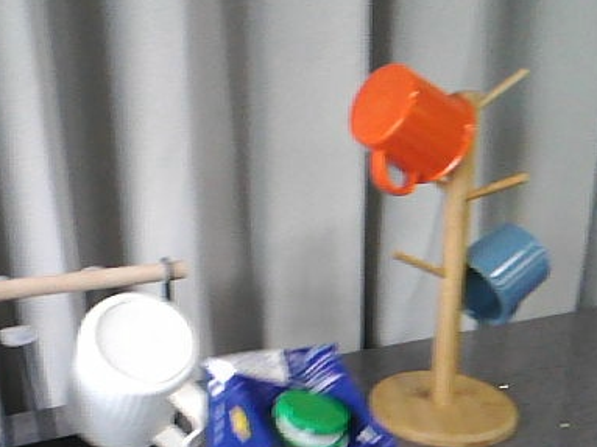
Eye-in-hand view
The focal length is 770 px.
**In a 1x2 grid whose cells are indexed by increasing x, which cell contains the cup, column 1 or column 0?**
column 0

**Suppose the picture is mirrored top-to-bottom. Is the orange mug then to the right or left of the cup?**
right

